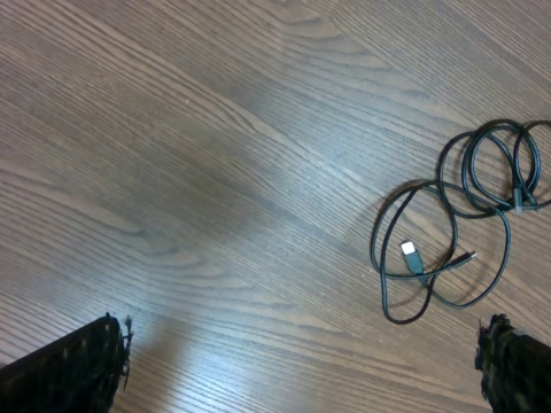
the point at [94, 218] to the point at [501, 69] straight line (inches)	18.7
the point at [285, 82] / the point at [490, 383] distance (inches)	13.8
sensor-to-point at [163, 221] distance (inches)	15.9
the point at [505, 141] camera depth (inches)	16.3
